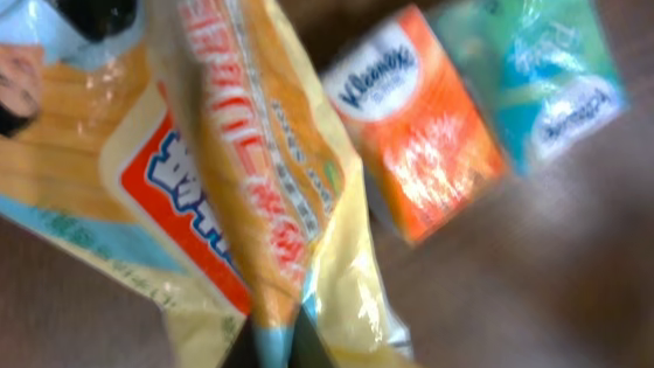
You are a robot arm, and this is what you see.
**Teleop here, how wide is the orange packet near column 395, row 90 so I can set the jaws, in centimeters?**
4.5

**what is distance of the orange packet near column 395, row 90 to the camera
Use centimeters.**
13.2

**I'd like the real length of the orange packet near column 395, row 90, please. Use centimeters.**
7.4

